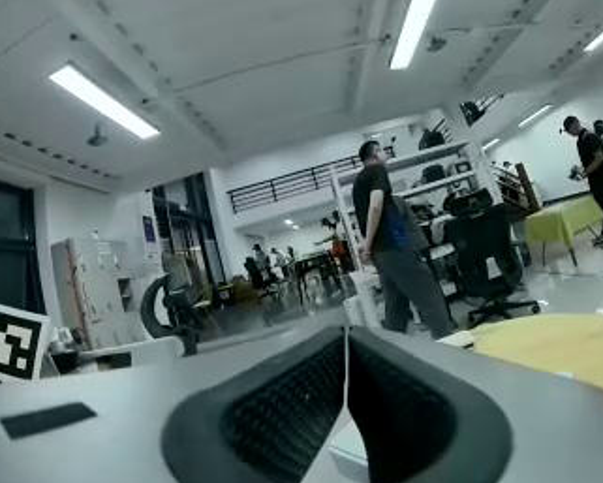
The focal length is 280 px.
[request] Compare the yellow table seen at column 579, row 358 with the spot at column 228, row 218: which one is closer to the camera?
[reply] yellow table seen at column 579, row 358
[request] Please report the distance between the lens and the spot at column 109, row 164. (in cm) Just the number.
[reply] 366.1
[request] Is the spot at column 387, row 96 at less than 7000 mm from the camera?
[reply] Yes.
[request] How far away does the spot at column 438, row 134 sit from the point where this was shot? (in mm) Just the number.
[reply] 3154
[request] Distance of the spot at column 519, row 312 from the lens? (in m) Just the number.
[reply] 2.012
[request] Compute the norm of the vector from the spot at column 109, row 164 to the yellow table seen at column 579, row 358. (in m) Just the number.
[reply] 4.793
